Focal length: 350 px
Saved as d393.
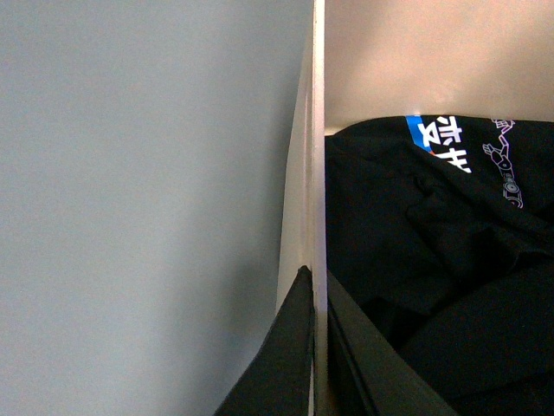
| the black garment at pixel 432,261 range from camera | 25.9 cm |
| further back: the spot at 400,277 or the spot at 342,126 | the spot at 342,126 |
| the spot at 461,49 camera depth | 23.7 cm |
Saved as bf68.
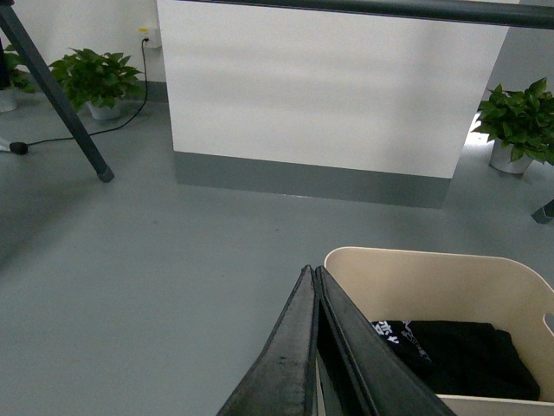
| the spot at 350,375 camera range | 6.4 cm |
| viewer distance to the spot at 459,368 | 59.6 cm |
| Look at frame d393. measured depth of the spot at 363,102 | 28.3 cm |
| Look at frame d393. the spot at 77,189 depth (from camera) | 30.0 cm |
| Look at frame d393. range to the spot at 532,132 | 30.1 cm |
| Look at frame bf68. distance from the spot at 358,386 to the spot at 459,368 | 66.1 cm |
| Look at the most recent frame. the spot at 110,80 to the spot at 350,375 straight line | 173.7 cm |
